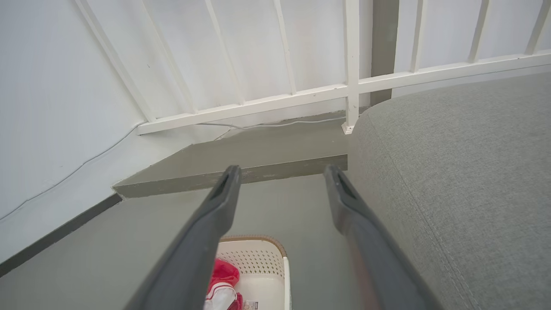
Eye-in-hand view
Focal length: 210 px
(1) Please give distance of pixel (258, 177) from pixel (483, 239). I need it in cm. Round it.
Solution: 66
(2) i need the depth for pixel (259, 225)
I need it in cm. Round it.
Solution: 64
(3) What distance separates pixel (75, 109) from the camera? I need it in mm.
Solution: 702
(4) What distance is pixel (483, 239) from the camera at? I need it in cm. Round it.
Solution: 18
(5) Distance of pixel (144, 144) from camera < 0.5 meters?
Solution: Nope.
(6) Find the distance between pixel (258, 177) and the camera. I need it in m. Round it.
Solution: 0.79
